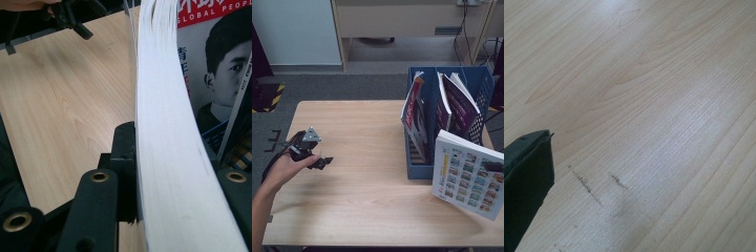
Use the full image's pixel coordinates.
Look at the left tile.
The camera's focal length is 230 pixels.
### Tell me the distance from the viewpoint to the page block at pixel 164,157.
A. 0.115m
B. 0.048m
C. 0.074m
C

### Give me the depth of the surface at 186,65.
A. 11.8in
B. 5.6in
A

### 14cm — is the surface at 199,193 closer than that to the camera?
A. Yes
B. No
A

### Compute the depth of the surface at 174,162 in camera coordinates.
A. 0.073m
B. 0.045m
A

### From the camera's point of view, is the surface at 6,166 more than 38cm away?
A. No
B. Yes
B

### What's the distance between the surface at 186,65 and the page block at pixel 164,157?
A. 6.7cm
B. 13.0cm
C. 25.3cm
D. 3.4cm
C

